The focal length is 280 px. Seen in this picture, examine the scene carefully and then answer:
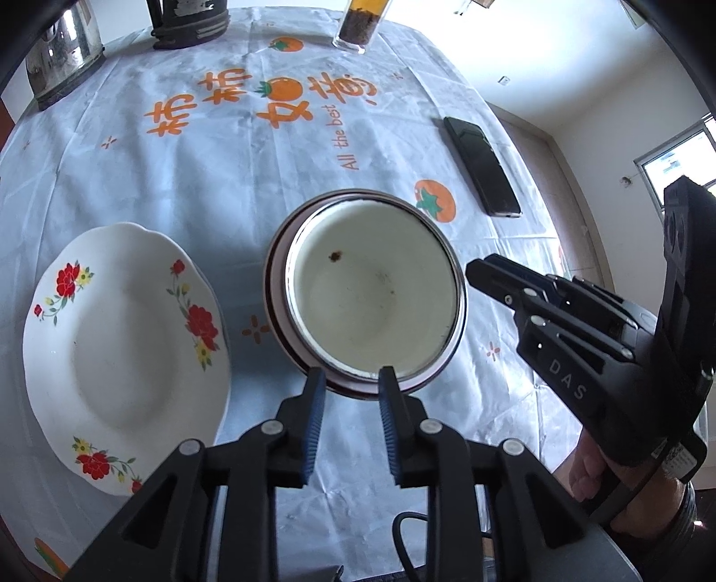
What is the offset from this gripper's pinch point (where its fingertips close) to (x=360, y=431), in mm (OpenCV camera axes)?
(8, 60, 62)

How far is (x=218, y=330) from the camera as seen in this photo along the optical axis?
0.452ft

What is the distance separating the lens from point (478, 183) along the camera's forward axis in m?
0.285

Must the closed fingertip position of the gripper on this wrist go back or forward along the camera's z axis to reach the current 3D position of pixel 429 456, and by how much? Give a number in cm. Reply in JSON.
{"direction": "back", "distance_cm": 6.8}

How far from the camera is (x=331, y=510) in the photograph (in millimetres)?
172

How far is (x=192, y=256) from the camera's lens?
0.592 feet

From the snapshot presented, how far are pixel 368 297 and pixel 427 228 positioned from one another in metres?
0.059

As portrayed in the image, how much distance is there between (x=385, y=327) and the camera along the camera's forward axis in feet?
0.575

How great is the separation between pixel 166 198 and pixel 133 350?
12.7 cm

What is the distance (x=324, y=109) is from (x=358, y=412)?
12.00 inches

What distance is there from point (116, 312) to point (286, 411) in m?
0.159

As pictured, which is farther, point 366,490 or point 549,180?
point 549,180

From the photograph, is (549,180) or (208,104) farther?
(549,180)

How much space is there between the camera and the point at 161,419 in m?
0.141

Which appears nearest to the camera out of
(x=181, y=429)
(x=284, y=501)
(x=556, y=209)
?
(x=181, y=429)

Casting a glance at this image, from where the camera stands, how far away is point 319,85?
0.839 feet

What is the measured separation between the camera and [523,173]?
0.341m

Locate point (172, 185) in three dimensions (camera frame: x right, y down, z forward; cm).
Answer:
(-15.4, -10.5, 18.4)

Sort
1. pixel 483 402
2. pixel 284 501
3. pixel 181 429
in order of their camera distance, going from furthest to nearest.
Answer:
pixel 483 402 → pixel 284 501 → pixel 181 429

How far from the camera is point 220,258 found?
0.187 meters

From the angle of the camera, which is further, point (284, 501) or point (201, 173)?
point (201, 173)

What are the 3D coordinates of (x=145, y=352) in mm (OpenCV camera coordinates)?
(-138, 31, 145)

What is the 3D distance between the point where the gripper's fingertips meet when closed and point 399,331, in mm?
54

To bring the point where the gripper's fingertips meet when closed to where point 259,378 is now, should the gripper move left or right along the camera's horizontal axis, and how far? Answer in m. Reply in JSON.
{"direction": "left", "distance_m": 0.063}

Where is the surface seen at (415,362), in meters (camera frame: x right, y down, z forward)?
(0.038, 0.032, 0.152)

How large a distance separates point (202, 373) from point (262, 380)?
0.162 ft

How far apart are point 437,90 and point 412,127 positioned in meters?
0.156
